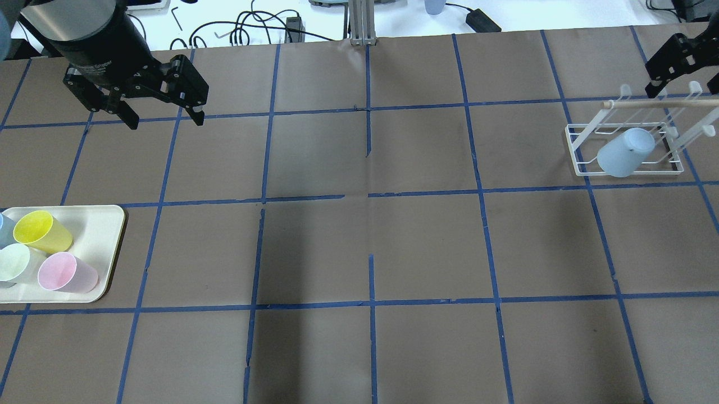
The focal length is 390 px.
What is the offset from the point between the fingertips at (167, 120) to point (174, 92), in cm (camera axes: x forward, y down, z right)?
-6.2, -2.0, 3.9
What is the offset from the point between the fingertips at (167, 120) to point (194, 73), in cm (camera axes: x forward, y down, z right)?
-7.1, -4.0, 6.6
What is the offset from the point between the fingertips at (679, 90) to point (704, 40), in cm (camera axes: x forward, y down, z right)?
-9.1, -3.7, -4.3
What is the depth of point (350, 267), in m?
0.816
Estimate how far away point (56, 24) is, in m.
0.348
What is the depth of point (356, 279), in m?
0.805
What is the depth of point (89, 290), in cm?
82.1
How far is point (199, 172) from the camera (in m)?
0.938
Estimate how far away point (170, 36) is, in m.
1.224
